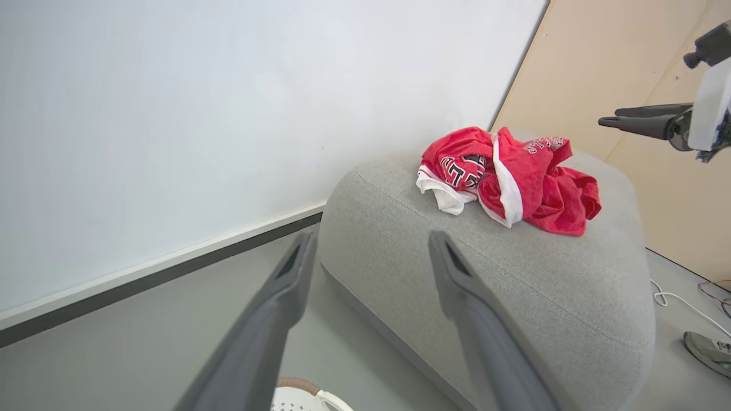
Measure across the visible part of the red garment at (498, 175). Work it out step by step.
Real span ≈ 27.2 cm
Endpoints: (422, 162), (598, 194)
Apparent span = √((598 − 422)² + (194 − 162)²) = 179 px
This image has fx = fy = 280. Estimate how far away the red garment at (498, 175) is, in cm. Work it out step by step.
Distance from the camera = focal length × real span ÷ apparent span = 280 × 27.2 ÷ 179 = 42.5 cm
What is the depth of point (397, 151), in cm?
101.7
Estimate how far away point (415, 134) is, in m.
1.039
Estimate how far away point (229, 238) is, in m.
0.656
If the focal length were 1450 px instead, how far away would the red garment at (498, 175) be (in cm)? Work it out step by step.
Distance from the camera = focal length × real span ÷ apparent span = 1450 × 27.2 ÷ 179 = 220.3 cm
